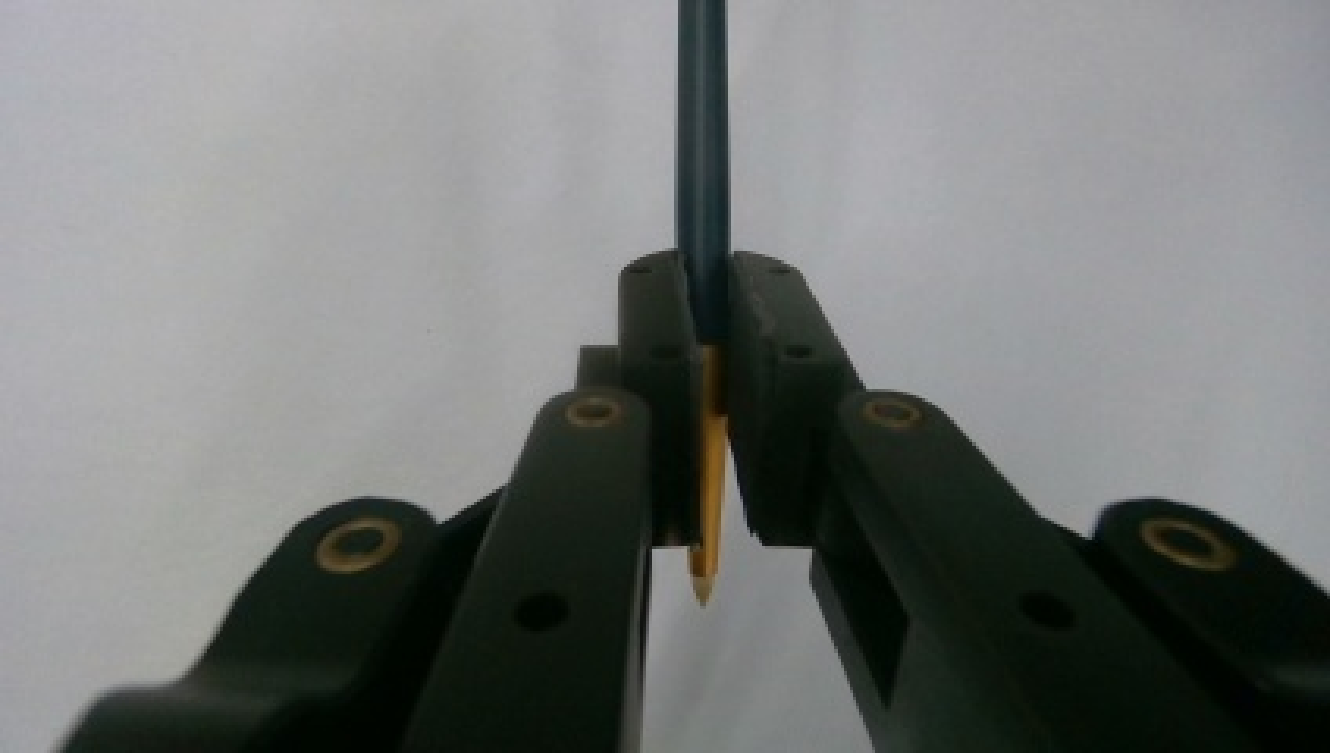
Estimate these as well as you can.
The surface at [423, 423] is 0.000 m above the work surface.
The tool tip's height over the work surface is 0.062 m.
